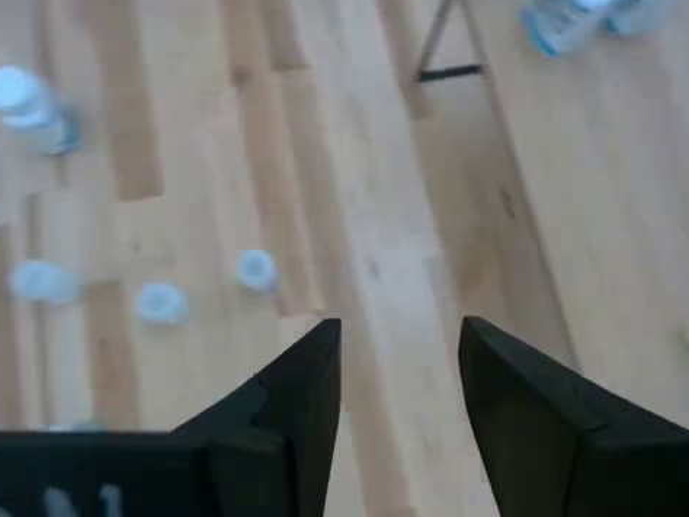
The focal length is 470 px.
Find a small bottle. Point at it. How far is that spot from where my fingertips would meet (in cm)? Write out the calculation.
Where the fingertips would meet: pixel (401, 343), depth ≈ 10.9 cm
Small bottle: pixel (13, 93), depth ≈ 39.6 cm
Ahead = object depth − fingertip depth = 39.6 − 10.9 = 28.7 cm
Right of the fingertips ≈ -30.1 cm
Down from the fingertips ≈ -16.3 cm
Total distance = √(ahead² + right² + down²) = √(28.7² + (-30.1)² + (-16.3)²) = 44.7 cm
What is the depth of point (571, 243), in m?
0.337
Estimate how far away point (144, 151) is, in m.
0.482
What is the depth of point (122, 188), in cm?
47.2
